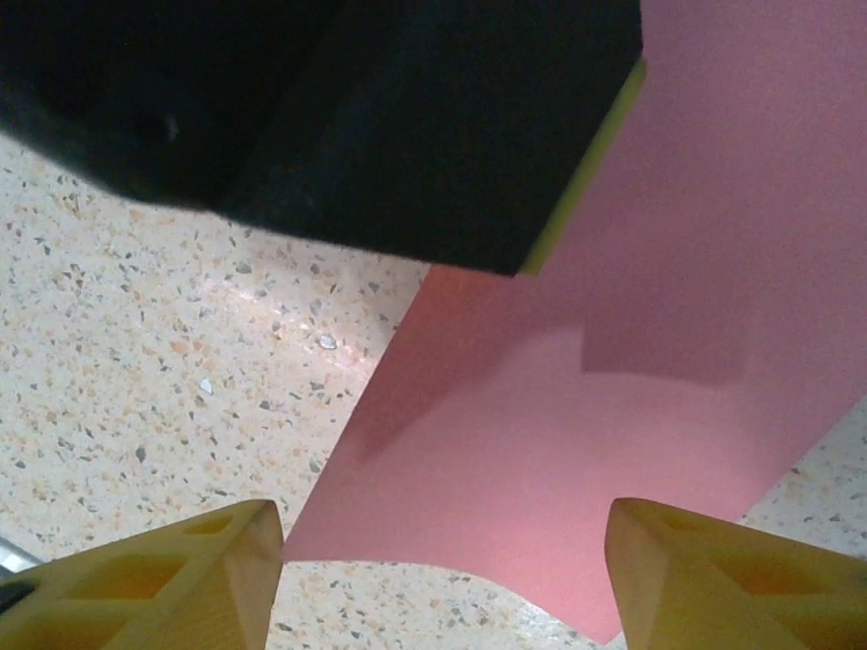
Query: To point the jaws dead-on at the pink paper at (682,351), how much should they move horizontally and vertically in the gripper's frame?
Result: 5.8 centimetres to the right / 1.1 centimetres up
Query: What's the camera's distance to the pink paper at (682,351)?
Result: roughly 12.8 centimetres
